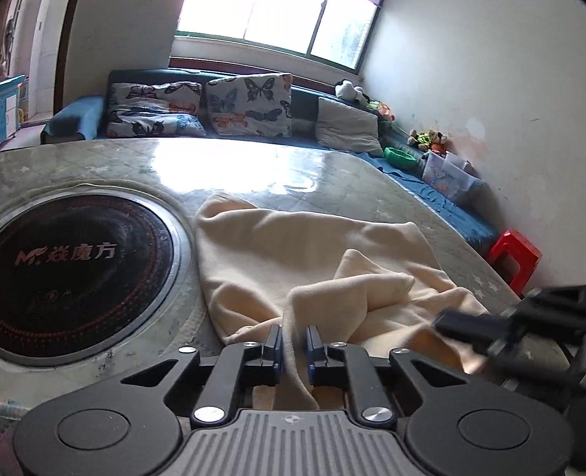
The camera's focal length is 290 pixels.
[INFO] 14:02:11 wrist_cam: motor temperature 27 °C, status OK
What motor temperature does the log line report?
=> The log line reports a motor temperature of 27 °C.
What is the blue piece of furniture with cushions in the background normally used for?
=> Sitting and relaxing
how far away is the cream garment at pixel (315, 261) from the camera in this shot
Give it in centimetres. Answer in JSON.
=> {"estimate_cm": 28.7}
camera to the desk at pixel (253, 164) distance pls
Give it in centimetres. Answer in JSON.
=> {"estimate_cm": 47.4}
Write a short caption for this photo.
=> A black gripper reaches toward a crumpled beige cloth on a grey table in a bright room.
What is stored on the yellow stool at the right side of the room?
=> The stool at the right is red, not yellow, and nothing can be seen stored on it.
